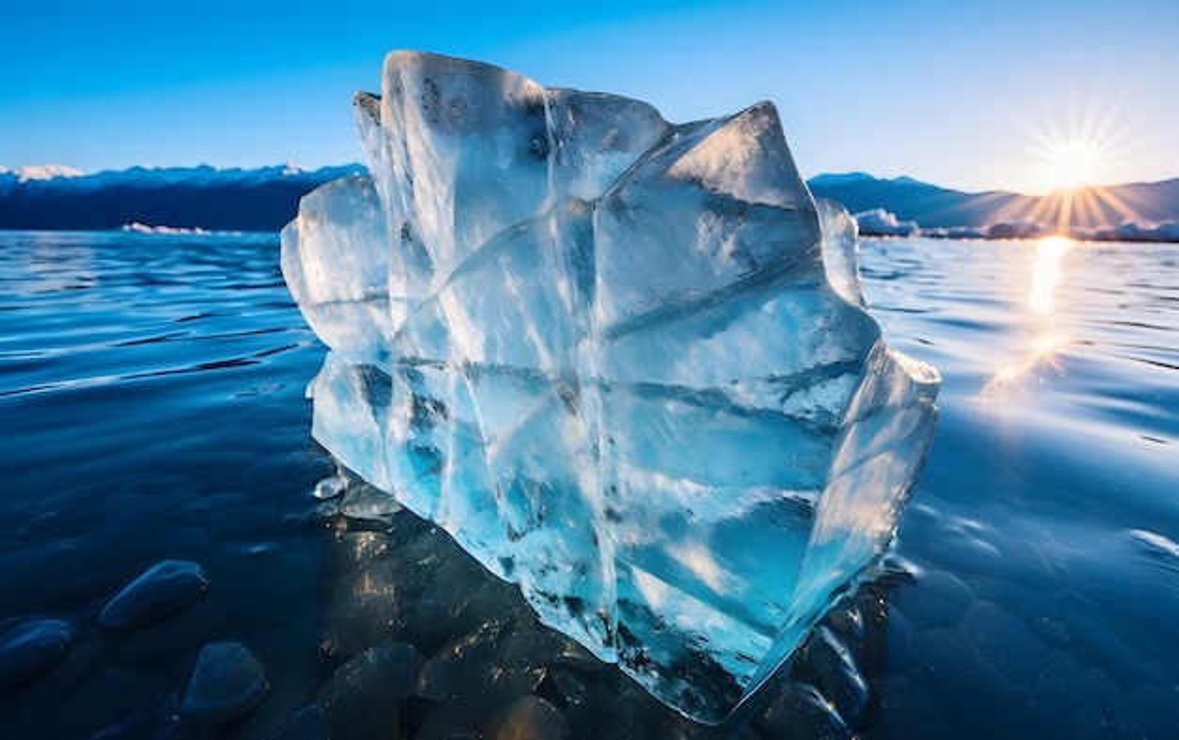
> how long is the thing, the wet stone located at column 155, row 595
In m, please. Roughly is fine. Answer in JSON.
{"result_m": 0.12}
> Given the wet stone located at column 155, row 595 and the ice shard located at column 611, row 368, return the one farther from the camera. Answer in JSON.
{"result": "wet stone"}
> Let's figure out how wide the ice shard located at column 611, row 368 is. In m, please. Roughly is fine. Answer in JSON.
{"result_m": 0.61}
